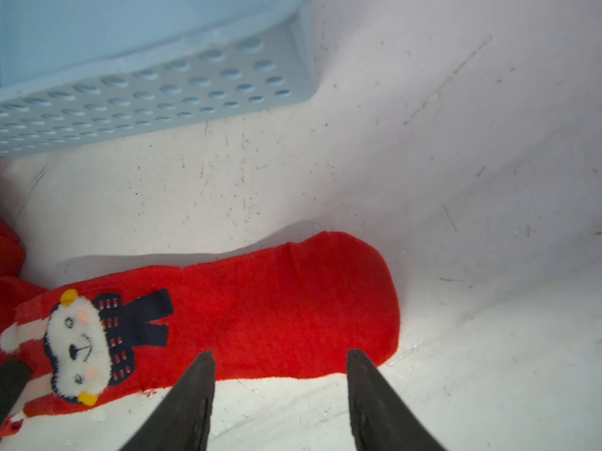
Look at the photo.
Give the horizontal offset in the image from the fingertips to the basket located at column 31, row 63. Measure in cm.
20.4 centimetres left
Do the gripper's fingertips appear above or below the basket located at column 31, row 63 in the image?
below
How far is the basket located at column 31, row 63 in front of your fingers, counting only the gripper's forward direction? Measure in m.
0.174 metres
